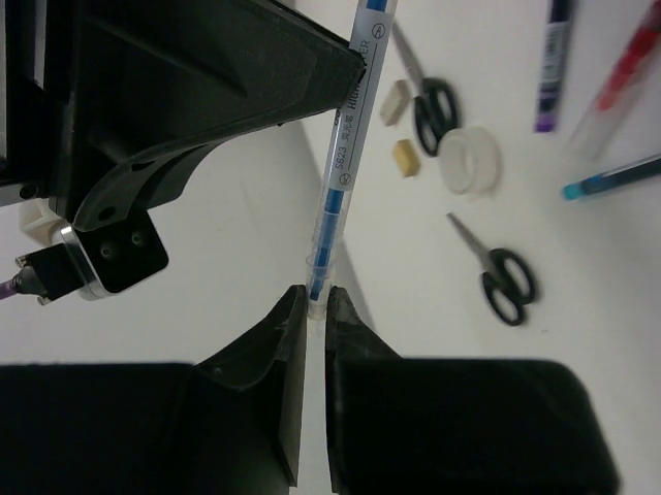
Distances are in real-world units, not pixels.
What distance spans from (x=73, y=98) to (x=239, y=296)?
644mm

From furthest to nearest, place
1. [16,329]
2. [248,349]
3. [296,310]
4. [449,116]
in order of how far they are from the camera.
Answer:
[16,329] > [449,116] > [296,310] > [248,349]

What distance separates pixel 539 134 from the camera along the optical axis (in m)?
0.246

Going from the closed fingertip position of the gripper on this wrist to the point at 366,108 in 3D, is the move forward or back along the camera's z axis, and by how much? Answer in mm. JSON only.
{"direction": "back", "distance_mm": 40}

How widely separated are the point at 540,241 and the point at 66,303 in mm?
758

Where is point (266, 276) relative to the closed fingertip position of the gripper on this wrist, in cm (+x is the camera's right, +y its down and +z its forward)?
(-12.0, 3.0, 61.8)

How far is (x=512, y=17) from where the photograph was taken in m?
0.245

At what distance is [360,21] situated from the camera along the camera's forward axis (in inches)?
3.90

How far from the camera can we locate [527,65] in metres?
0.243

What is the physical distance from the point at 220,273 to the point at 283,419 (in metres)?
0.710

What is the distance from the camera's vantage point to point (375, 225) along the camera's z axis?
560mm

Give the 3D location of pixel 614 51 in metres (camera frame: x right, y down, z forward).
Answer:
(0.134, -0.096, 0.191)

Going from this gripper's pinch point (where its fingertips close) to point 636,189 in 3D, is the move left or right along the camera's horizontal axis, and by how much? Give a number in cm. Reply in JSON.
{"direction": "right", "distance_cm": 15.5}

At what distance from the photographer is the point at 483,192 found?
31.1 cm

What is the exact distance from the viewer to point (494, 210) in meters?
0.304

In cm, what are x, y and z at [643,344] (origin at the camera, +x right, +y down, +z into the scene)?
(16.4, 4.9, 21.1)

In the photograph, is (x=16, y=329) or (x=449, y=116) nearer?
(x=449, y=116)

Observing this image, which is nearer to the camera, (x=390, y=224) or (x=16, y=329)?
(x=390, y=224)

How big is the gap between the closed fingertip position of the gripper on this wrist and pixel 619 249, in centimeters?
17.1

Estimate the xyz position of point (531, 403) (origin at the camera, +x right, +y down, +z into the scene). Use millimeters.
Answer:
(16, 12, 32)

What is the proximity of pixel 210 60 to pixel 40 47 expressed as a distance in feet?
0.155

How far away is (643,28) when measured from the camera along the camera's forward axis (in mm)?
170

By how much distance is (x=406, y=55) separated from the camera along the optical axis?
14.56 inches

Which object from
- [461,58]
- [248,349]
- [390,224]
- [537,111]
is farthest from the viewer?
[390,224]

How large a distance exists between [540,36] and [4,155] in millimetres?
264

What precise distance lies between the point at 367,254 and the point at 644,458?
42.7 cm

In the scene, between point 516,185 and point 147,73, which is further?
point 516,185
